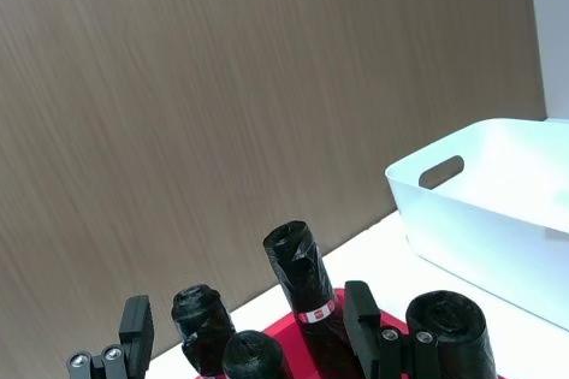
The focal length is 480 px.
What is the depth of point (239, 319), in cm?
59.9
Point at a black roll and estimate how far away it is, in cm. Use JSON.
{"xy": [256, 371], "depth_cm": 27.6}
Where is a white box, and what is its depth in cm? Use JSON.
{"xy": [519, 224], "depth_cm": 40.9}
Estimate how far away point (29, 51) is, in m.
0.473
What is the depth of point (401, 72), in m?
0.682
